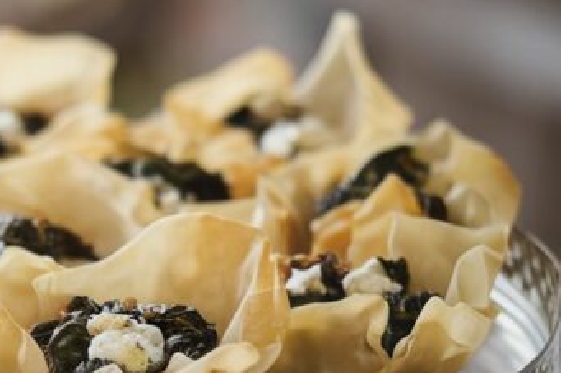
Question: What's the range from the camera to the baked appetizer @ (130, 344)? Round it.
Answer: 83 centimetres

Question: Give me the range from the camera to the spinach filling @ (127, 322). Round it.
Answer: 83 centimetres

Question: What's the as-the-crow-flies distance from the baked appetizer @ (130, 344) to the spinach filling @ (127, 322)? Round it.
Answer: 1 centimetre

